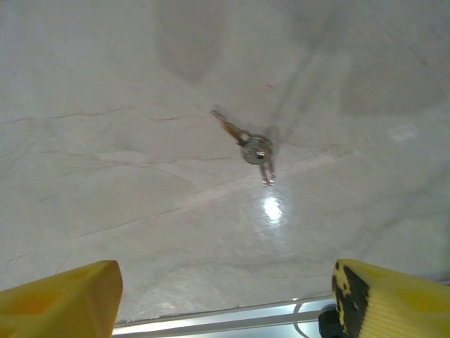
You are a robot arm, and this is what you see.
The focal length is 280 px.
### how far in front of the tool tip is the small metal key, along the approach
Measure in mm. No need to be exact. Reply in plain English.
The axial distance from the jaws to the small metal key is 72 millimetres.

### how far sideways is the small metal key from the tool tip
Measure in mm. No need to be exact. Reply in plain English.
The side-to-side move that centers the gripper on the small metal key is 17 millimetres right.

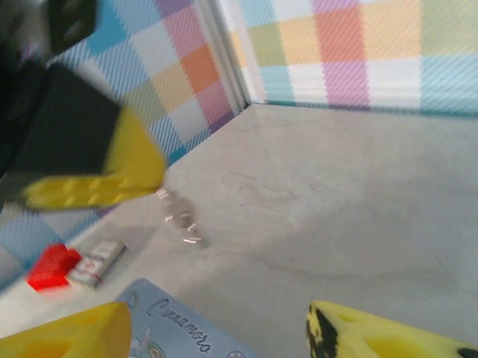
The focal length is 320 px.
### how far in front of the tool tip is the pale blue cartoon-printed tin box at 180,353, along the approach
Measure in mm. No need to be exact. Reply in plain English.
The axial distance from the jaws to the pale blue cartoon-printed tin box is 106 millimetres.

### how far sideways is the pale blue cartoon-printed tin box from the tool tip
Measure in mm. No need to be exact. Reply in plain English.
The side-to-side move that centers the gripper on the pale blue cartoon-printed tin box is 27 millimetres left.

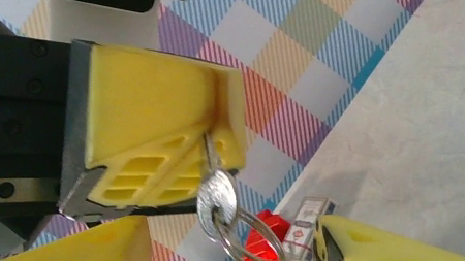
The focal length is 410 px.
### how far in front of the tool tip is the key at 216,192, along the approach
Measure in mm. No need to be exact. Reply in plain English.
The axial distance from the jaws to the key at 216,192 is 7 millimetres.

### how far sideways is the key at 216,192 from the tool tip
Measure in mm. No need to be exact. Reply in plain English.
The side-to-side move that centers the gripper on the key at 216,192 is 3 millimetres left.

